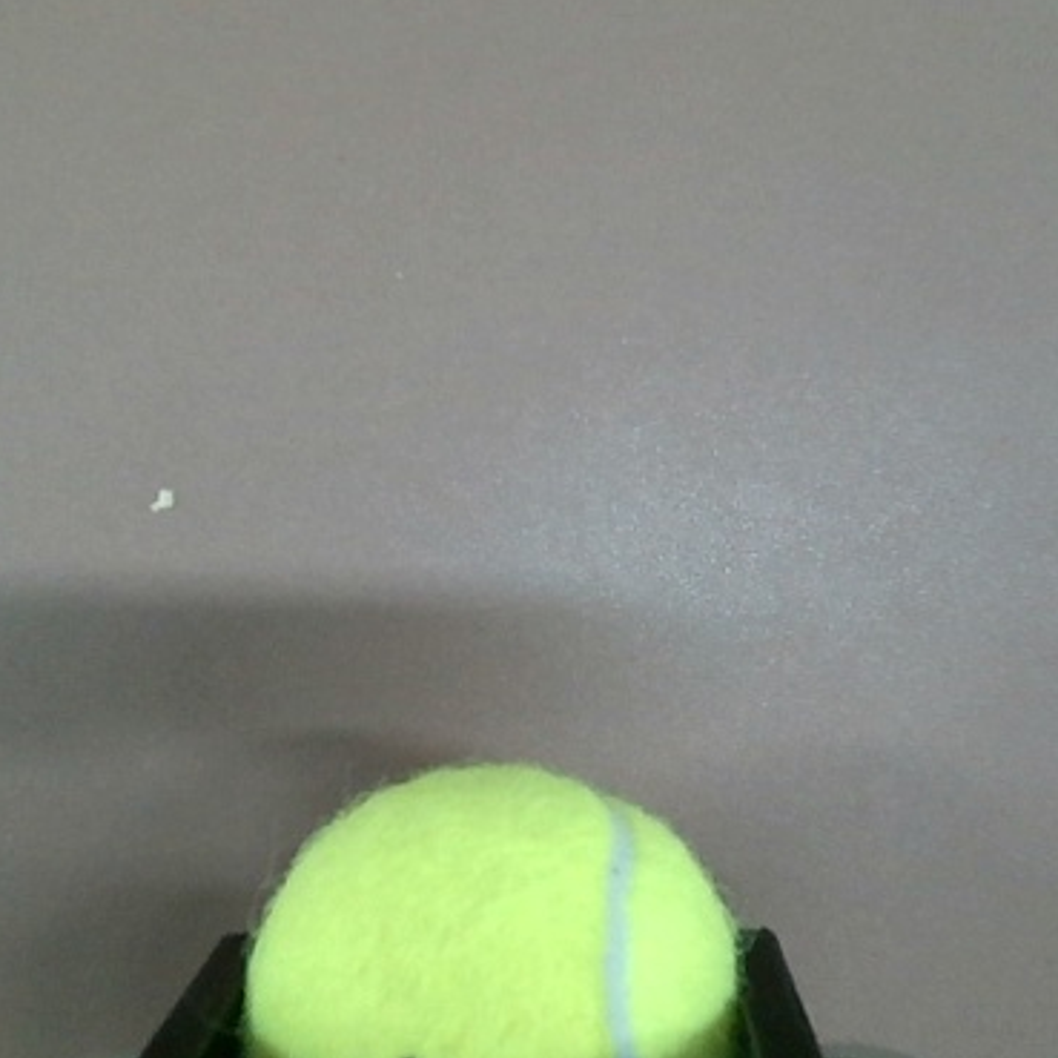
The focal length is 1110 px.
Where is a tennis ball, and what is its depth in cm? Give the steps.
Pixel: (491, 967)
Edge pixels: (245, 1013), (732, 1013)
Size in the image = 732 - 245 = 487 px
Physical size ≈ 5.9 cm
Depth = focal length × physical size / size in the image = 1110 × 5.9 / 487 = 13.4 cm
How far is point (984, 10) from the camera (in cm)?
23.0
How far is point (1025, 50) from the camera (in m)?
0.230
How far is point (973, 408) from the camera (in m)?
0.230
